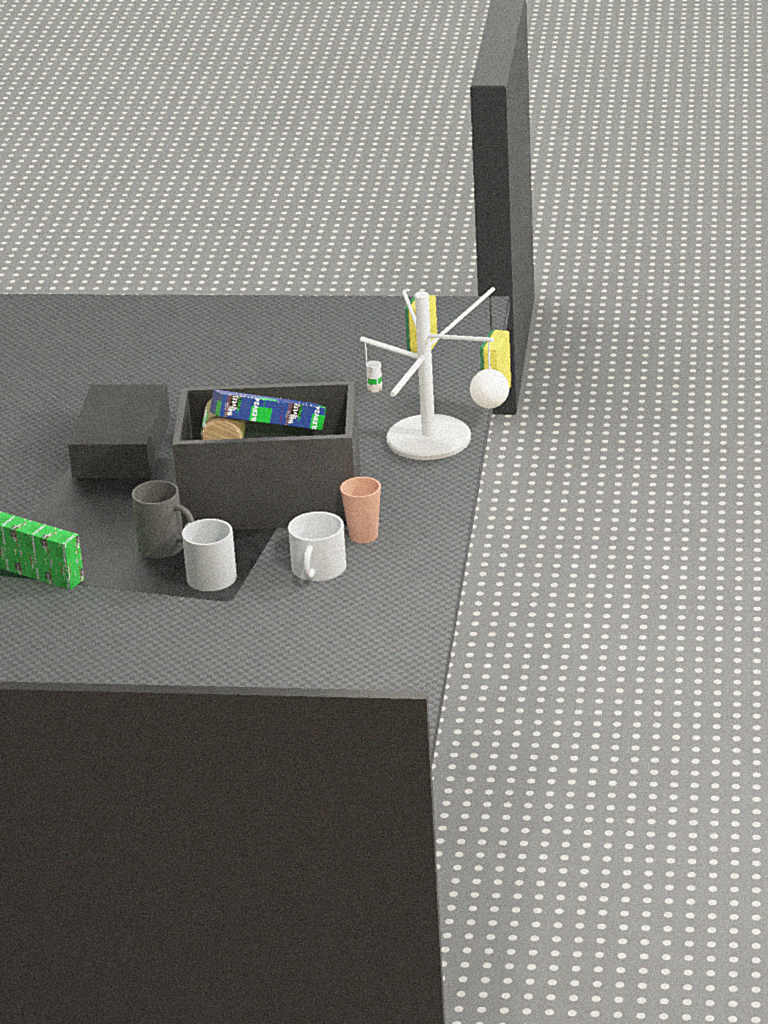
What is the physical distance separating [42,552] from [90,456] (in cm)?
34.4

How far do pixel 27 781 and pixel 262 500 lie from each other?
77.2 centimetres

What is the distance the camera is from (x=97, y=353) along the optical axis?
5.351 m

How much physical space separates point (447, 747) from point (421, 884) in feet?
4.031

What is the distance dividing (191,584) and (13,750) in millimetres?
568

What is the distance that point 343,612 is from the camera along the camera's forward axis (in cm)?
452.3

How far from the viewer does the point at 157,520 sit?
15.285 ft

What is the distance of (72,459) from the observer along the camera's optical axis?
4922 mm

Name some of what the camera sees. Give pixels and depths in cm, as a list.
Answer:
- box [267,409]: 472.9 cm

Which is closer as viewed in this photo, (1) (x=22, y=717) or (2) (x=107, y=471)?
(1) (x=22, y=717)

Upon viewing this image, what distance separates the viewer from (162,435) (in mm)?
5037

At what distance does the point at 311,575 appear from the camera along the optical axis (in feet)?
15.017

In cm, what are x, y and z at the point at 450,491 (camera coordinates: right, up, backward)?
(11.5, 3.5, -483.6)

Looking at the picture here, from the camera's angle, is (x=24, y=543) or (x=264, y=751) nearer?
(x=264, y=751)

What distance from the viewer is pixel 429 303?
4.977m

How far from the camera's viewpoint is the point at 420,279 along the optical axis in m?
7.171

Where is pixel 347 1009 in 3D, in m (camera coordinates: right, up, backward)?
(-0.056, -0.768, -4.331)
